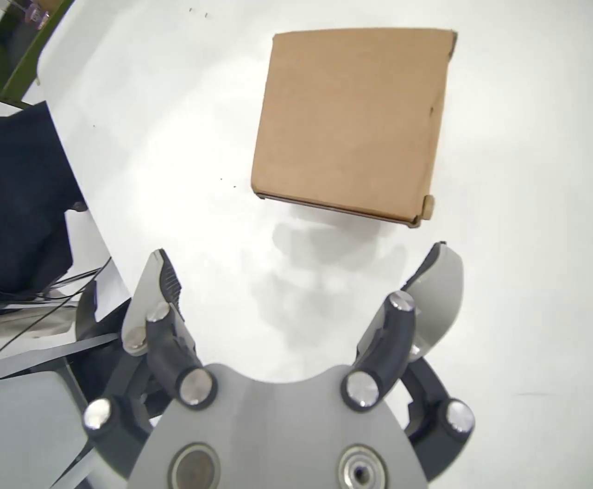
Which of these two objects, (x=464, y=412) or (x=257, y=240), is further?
(x=257, y=240)

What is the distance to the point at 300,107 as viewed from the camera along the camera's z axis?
0.330 feet

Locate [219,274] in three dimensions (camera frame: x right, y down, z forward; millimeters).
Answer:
(-67, 40, 217)

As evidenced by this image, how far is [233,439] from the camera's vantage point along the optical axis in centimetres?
4.8

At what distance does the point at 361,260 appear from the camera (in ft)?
0.579

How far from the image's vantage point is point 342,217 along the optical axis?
0.179 meters

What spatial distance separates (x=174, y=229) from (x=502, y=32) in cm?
32.4

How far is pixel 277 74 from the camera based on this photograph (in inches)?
4.06

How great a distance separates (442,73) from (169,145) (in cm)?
23.3

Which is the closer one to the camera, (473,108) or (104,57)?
(473,108)

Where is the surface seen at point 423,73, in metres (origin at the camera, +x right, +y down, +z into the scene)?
(0.056, -0.065, 0.085)

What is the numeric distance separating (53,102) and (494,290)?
1.774ft

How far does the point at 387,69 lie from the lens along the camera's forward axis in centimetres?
8.9

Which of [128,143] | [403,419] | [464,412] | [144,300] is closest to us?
[464,412]

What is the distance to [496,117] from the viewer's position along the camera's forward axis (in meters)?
0.142

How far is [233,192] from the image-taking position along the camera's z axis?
0.207 m

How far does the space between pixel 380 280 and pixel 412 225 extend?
9.0 centimetres

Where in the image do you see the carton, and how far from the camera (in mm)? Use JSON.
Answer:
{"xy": [351, 115], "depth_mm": 94}
